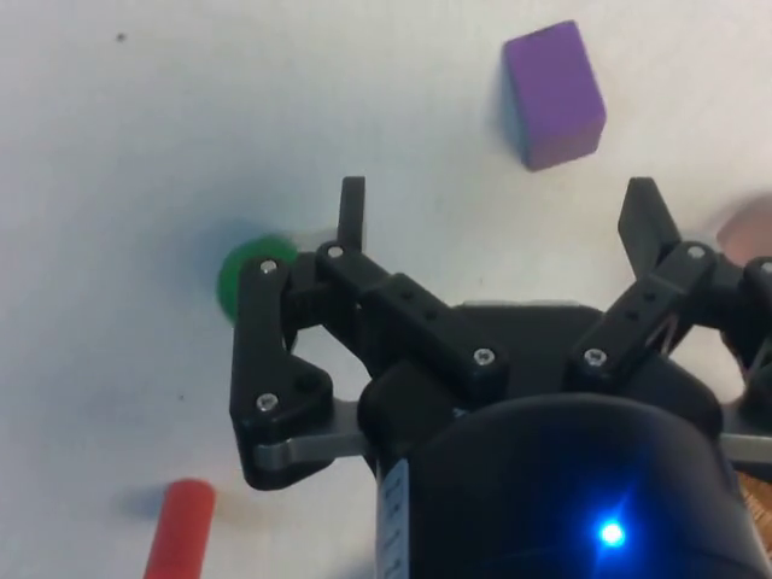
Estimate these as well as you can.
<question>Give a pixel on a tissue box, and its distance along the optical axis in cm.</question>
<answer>I don't see a tissue box.</answer>
<question>Give a pixel on a purple block, and its distance along the optical axis in cm.</question>
<answer>(x=551, y=92), 27.6 cm</answer>
<question>Locate a red cylinder and estimate the distance from the camera (cm).</question>
<answer>(x=177, y=532), 39.8 cm</answer>
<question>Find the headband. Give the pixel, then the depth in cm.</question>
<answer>This photo doesn't show any headband.</answer>
